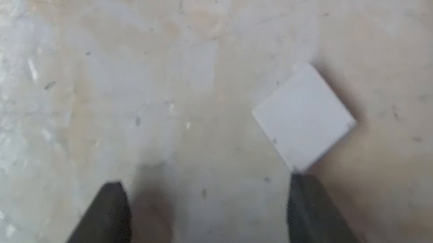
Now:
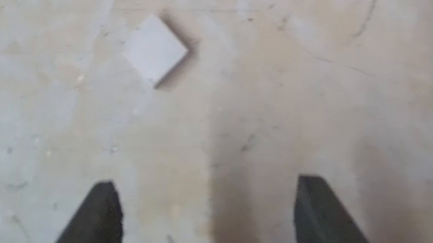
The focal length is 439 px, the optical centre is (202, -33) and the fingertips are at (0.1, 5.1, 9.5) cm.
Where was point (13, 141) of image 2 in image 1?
[141, 109]
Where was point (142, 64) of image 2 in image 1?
[297, 6]
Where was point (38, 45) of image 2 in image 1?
out of view
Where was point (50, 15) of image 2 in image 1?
out of view
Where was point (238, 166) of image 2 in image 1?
out of view
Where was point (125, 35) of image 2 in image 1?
out of view
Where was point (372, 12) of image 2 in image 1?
out of view
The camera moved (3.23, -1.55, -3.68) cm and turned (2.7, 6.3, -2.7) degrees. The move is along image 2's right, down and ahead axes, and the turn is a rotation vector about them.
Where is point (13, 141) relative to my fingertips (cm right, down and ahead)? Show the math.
In image 1: (141, 109)
Lens distortion: small
Corrected for the turn = (141, 109) rotated by (-2.7, -6.3, 2.7) degrees = (82, 131)
Disparity in x = 82 − 13 = 69 px
Pixels from centre = 82 − 202 = -120 px
Depth = (focal length × move right − pixels from centre × move ahead) / disparity = (439 × 3.23 − (-120) × (-3.68)) / 69 = (1417.97 − 441.6) / 69 = 976.37 / 69 = 14.2 cm
Right of the camera ≈ -6.2 cm
Down from the camera ≈ 5.3 cm
Offset = (right, down, depth) − fingertips = (-6.2, 5.3, 14.2) − (0.1, 5.1, 9.5) = (-6.3, 0.2, 4.7) cm
Between the fingers? no
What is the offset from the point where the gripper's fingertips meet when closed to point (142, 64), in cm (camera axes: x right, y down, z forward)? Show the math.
In image 1: (297, 6)
Lens distortion: small
Corrected for the turn = (297, 6) rotated by (-2.7, -6.3, 2.7) degrees = (245, 29)
Disparity in x = 245 − 142 = 103 px
Pixels from centre = 245 − 202 = 43 px
Depth = (focal length × move right − pixels from centre × move ahead) / disparity = (439 × 3.23 − 43 × (-3.68)) / 103 = (1417.97 − (-158.24)) / 103 = 1576.21 / 103 = 15.3 cm
Right of the camera ≈ -2.1 cm
Down from the camera ≈ 3.2 cm
Offset = (right, down, depth) − fingertips = (-2.1, 3.2, 15.3) − (0.1, 5.1, 9.5) = (-2.2, -1.9, 5.8) cm
Between the fingers? no
